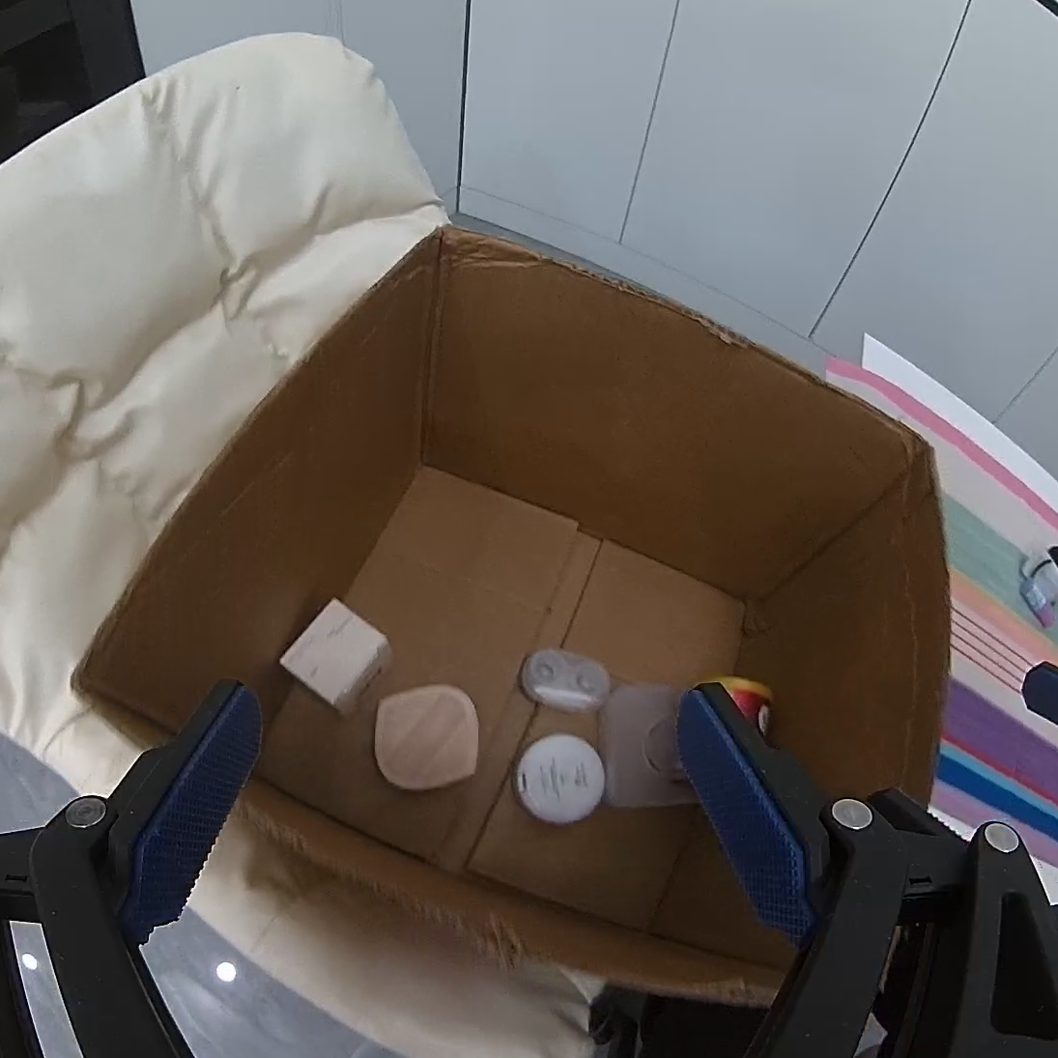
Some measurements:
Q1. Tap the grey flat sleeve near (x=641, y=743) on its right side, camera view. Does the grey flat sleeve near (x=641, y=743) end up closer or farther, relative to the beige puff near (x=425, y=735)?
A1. Closer.

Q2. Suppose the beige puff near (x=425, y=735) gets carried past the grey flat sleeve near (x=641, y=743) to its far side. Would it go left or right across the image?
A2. Right.

